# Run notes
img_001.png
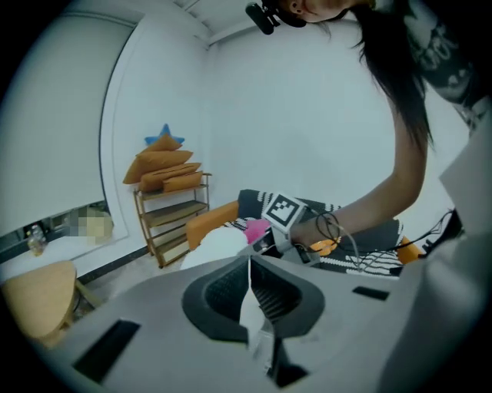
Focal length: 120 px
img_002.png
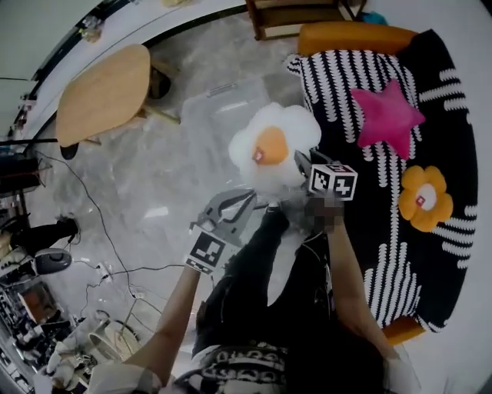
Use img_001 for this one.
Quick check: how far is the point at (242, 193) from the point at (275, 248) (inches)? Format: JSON {"result_in": 37.1}
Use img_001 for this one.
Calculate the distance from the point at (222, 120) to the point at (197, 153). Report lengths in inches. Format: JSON {"result_in": 19.1}
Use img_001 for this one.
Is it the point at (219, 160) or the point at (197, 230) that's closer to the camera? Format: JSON {"result": "point at (197, 230)"}
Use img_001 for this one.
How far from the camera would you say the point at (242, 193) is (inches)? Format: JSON {"result_in": 45.4}
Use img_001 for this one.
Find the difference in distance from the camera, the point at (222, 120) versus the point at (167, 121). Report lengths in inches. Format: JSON {"result_in": 9.6}
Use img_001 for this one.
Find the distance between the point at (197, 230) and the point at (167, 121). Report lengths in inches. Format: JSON {"result_in": 43.0}
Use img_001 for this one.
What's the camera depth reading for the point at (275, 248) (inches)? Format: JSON {"result_in": 8.9}
